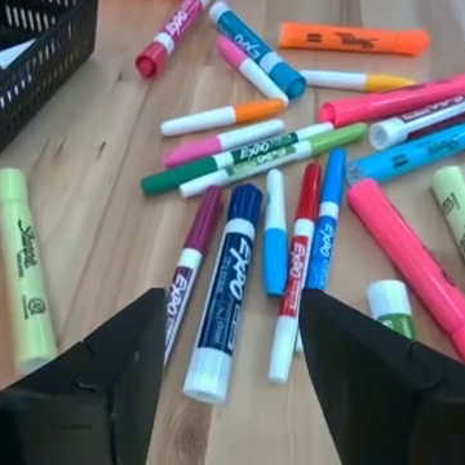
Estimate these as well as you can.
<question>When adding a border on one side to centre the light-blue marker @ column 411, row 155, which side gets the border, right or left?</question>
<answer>right</answer>
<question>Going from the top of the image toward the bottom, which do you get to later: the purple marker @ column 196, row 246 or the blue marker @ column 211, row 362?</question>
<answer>the blue marker</answer>
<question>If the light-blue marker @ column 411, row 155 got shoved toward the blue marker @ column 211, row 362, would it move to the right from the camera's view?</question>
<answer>no</answer>
